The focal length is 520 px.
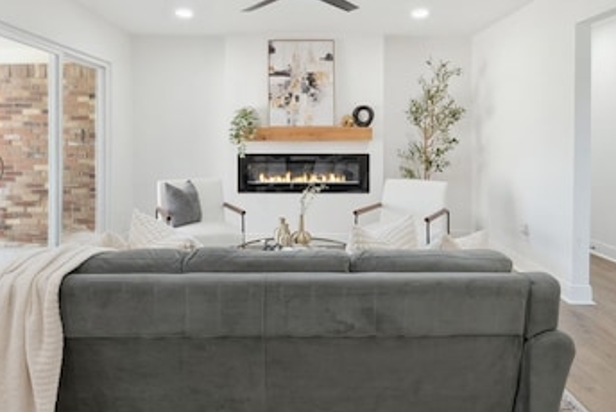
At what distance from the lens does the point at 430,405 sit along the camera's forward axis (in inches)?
74.3

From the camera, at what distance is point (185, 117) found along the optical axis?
6.35 m

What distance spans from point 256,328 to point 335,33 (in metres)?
4.80

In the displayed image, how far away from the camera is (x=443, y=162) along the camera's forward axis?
6.27 metres

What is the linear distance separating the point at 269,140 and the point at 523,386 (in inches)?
179

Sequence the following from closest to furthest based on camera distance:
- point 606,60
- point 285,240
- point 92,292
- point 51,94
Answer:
point 92,292 < point 285,240 < point 51,94 < point 606,60

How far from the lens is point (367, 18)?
530 centimetres

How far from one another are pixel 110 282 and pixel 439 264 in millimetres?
1150

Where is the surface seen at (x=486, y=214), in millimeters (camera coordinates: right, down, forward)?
(2054, 77, 6061)

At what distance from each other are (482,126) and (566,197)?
2083 mm

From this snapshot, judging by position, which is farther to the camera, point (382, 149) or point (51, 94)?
point (382, 149)

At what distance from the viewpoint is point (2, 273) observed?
1.77 meters

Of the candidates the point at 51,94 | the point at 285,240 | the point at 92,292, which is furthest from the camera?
the point at 51,94

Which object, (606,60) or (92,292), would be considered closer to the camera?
(92,292)

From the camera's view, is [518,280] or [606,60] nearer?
[518,280]

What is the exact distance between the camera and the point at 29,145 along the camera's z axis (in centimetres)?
422

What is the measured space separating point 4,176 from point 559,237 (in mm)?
4384

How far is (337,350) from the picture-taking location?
1.85 metres

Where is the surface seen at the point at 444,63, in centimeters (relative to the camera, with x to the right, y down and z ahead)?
(162, -169, 608)

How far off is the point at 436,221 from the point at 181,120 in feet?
10.9

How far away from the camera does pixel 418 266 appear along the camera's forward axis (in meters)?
1.91

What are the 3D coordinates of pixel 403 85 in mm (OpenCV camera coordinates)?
(1180, -1501, 6346)

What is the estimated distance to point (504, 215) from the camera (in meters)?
5.56
